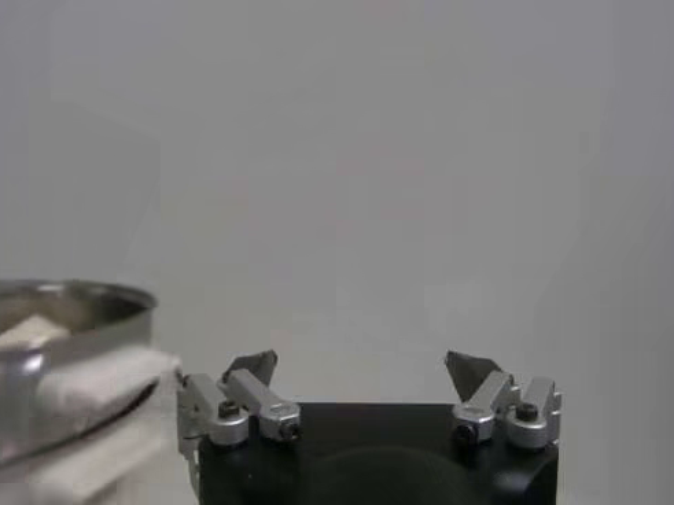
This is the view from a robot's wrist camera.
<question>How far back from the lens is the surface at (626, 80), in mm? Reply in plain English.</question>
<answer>Measured from the camera, the surface at (626, 80) is 472 mm away.</answer>
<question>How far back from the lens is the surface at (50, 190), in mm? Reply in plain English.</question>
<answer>Measured from the camera, the surface at (50, 190) is 728 mm away.</answer>
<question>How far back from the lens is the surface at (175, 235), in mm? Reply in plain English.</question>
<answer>Measured from the camera, the surface at (175, 235) is 655 mm away.</answer>
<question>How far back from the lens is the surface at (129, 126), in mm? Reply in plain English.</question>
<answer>Measured from the camera, the surface at (129, 126) is 670 mm away.</answer>
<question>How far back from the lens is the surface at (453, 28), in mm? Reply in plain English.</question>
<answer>Measured from the camera, the surface at (453, 28) is 521 mm away.</answer>
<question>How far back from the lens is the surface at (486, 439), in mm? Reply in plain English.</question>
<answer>Measured from the camera, the surface at (486, 439) is 150 mm away.</answer>
